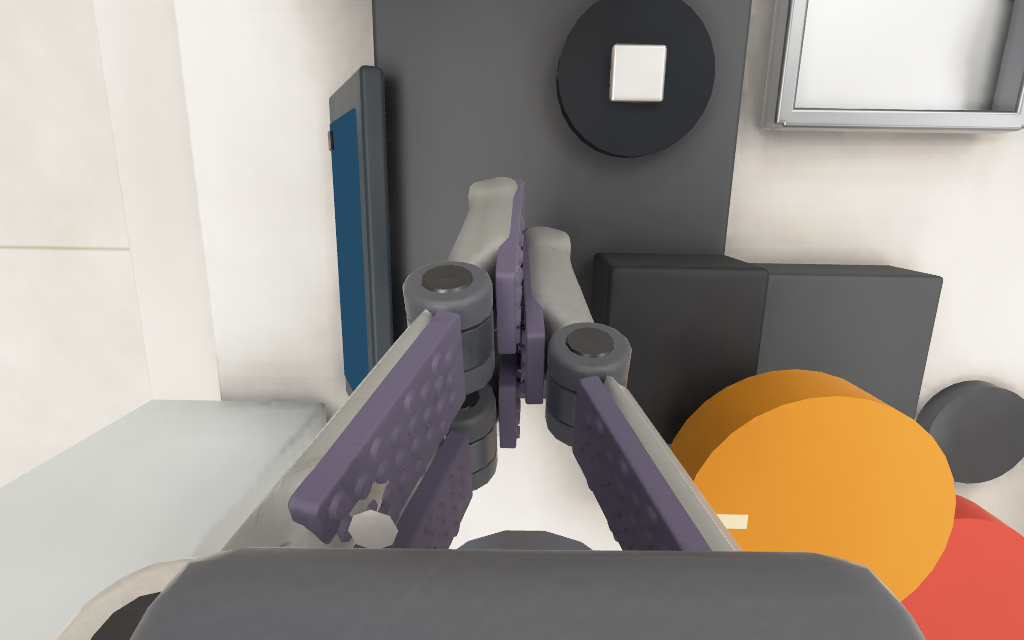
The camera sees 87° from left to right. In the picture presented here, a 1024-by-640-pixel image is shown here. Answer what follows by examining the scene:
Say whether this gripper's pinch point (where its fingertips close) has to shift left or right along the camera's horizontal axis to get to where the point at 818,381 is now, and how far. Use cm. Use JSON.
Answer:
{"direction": "right", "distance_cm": 7.8}

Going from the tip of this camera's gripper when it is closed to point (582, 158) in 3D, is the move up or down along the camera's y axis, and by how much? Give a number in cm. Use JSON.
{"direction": "up", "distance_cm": 5.1}

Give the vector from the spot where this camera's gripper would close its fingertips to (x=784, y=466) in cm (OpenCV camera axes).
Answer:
(6.6, 4.5, 0.4)

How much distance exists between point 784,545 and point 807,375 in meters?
0.045

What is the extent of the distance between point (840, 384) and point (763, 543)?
0.046 m

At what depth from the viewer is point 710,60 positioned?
0.178 meters

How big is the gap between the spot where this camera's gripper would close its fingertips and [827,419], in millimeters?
82

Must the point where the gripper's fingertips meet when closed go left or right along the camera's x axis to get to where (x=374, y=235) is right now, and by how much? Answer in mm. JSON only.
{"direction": "left", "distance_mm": 50}

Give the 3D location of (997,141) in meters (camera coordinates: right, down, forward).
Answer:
(0.220, -0.081, 0.245)

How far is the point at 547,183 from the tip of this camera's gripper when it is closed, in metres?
0.078

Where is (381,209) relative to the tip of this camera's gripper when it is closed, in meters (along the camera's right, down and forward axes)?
(-0.047, -0.030, 0.055)

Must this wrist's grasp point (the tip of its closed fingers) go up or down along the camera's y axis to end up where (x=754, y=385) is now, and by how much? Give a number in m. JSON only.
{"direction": "down", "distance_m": 0.026}

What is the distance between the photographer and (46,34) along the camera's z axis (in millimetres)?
995

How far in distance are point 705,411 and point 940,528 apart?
6.5 cm

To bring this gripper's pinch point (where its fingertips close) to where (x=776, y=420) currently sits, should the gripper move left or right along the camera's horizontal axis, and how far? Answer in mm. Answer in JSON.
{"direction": "right", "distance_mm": 63}

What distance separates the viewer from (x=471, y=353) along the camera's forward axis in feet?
0.298

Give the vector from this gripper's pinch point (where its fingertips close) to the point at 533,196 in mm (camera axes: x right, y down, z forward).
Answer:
(6, -38, 66)

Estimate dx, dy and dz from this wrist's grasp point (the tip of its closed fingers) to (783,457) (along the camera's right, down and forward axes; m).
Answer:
(0.066, 0.042, 0.003)

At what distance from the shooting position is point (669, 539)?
0.220 ft

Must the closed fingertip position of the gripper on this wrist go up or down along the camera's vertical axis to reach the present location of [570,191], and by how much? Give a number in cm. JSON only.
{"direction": "up", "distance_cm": 3.9}
